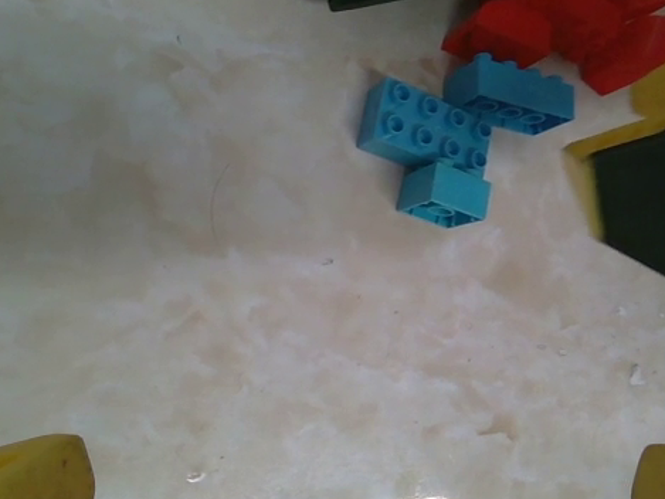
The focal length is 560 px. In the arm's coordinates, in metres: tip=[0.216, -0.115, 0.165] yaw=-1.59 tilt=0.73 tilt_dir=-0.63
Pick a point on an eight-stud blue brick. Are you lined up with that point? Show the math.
Eight-stud blue brick: at (515, 99)
Where the gripper would land, going straight down: (191, 388)
Error right in the picture ≈ 0.145 m
Error up in the picture ≈ 0.139 m
Picture right, in the arm's axes = (cos(yaw), sin(yaw)) = (cos(-1.59), sin(-1.59)) = (-0.019, -1.000)
Picture up, in the arm's axes = (-sin(yaw), cos(yaw)) = (1.000, -0.019)
Move = error right × picture right + error up × picture up = 0.145 × (-0.019, -1.000) + 0.139 × (1.000, -0.019) = (0.136, -0.148) m
New position = tip + move = (0.216, -0.115) + (0.136, -0.148) = (0.352, -0.263) m
Distance to move = √(0.136² + (-0.148)²) = 0.201 m
Lined up (within 0.02 m)? 0.201 ≥ 0.02, so no
